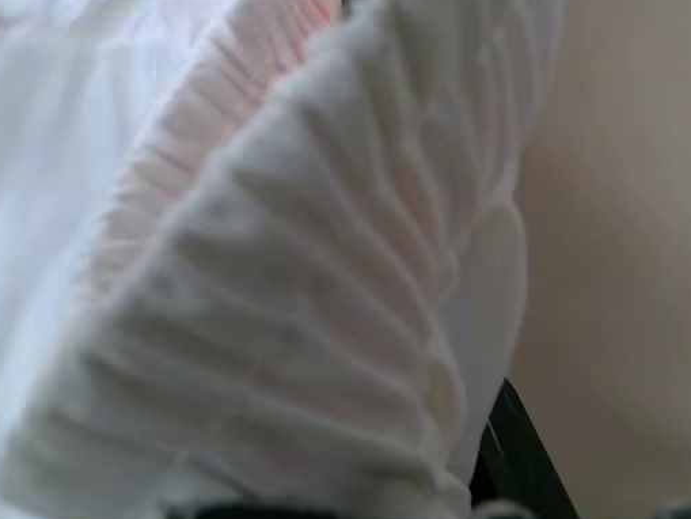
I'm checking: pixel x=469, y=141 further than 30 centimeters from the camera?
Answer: No.
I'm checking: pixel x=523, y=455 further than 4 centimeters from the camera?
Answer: Yes.
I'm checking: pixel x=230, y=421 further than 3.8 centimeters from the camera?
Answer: Yes.
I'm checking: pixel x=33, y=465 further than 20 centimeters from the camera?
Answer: No.
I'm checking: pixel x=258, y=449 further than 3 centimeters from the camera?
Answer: Yes.
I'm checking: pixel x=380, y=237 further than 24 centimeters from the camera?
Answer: No.
